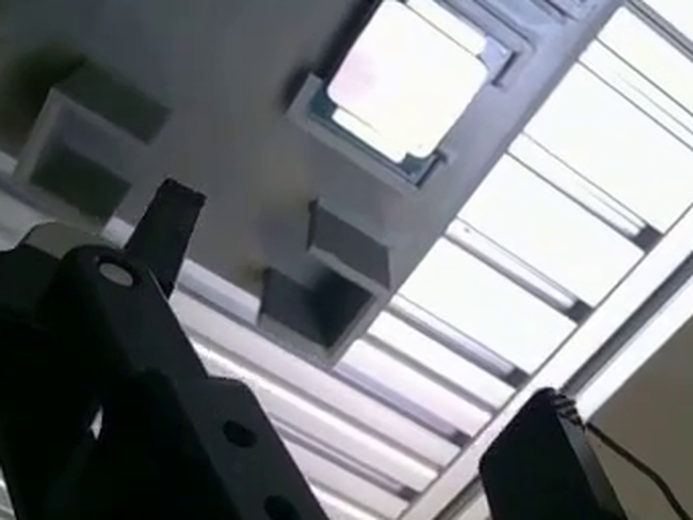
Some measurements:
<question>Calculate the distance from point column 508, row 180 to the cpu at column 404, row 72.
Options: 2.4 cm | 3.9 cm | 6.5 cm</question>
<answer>6.5 cm</answer>
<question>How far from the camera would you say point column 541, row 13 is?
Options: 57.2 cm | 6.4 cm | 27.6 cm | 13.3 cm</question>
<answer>27.6 cm</answer>
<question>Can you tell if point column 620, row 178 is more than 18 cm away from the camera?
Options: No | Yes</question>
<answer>Yes</answer>
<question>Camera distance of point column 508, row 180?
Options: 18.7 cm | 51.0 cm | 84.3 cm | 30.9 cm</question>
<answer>30.9 cm</answer>
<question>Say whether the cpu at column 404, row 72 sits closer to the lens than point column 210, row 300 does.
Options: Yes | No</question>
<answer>Yes</answer>
